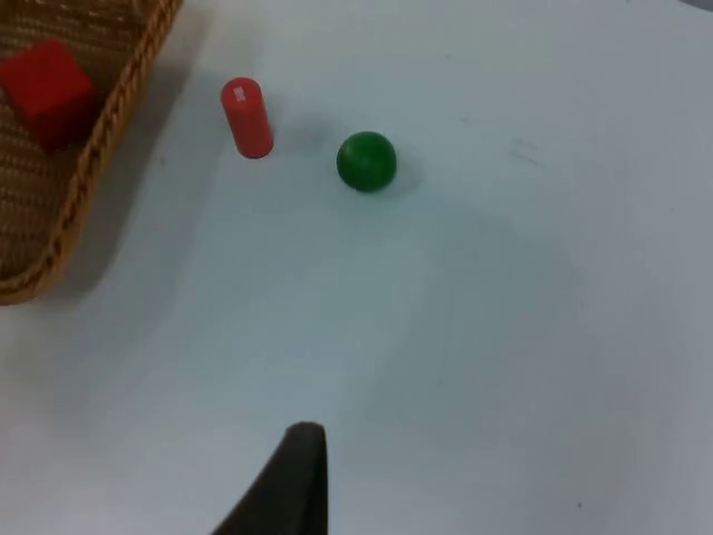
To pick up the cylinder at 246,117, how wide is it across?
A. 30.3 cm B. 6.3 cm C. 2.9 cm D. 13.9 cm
C
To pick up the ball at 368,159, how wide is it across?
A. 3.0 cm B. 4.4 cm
B
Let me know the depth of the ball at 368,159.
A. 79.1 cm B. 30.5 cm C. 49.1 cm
C
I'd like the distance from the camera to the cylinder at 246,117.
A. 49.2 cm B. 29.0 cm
A
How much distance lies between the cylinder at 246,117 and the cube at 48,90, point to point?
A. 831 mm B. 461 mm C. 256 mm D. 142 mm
D
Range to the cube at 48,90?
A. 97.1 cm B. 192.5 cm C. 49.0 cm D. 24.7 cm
C
